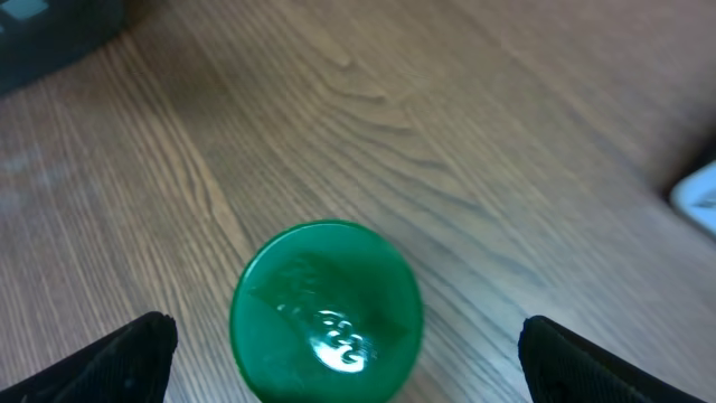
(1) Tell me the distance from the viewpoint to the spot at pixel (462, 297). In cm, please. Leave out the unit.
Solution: 19.8
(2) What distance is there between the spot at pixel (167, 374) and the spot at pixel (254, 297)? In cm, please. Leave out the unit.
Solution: 3.5
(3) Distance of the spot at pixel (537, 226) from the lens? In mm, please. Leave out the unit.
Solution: 206
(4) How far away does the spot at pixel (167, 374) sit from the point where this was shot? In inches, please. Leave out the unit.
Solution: 3.6
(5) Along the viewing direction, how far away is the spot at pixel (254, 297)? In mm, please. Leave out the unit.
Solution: 122
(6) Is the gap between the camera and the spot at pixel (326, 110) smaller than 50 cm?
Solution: Yes
